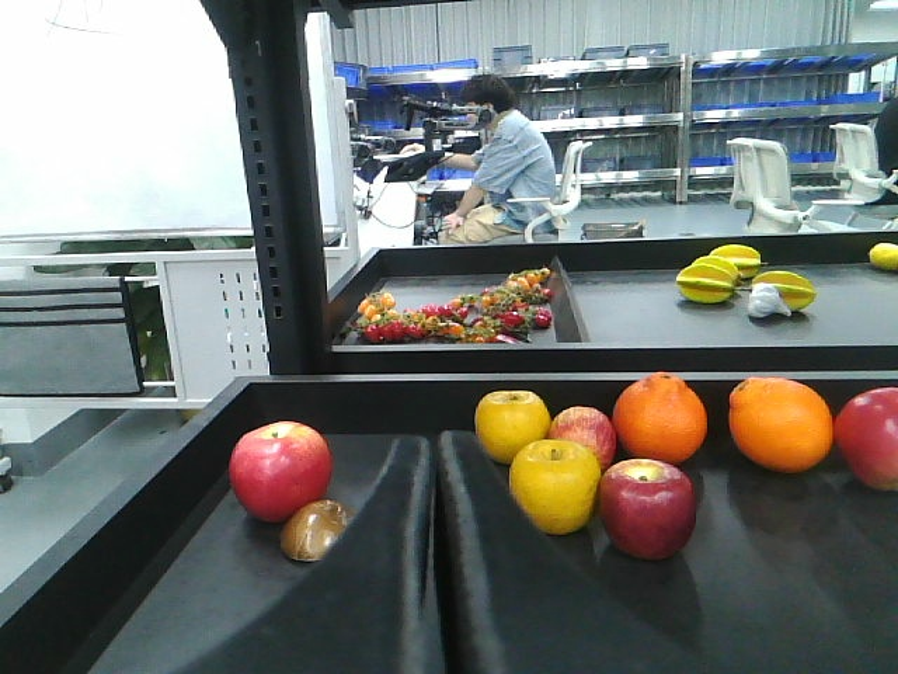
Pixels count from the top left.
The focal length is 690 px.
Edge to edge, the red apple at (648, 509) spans 7.7 cm.
